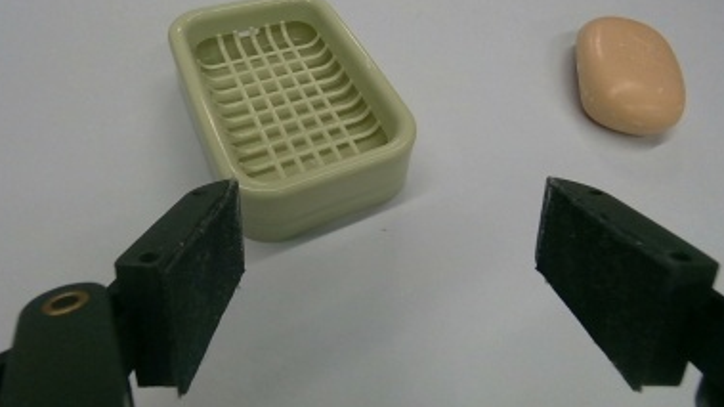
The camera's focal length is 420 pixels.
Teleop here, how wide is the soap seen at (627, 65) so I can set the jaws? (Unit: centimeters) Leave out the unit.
5.4
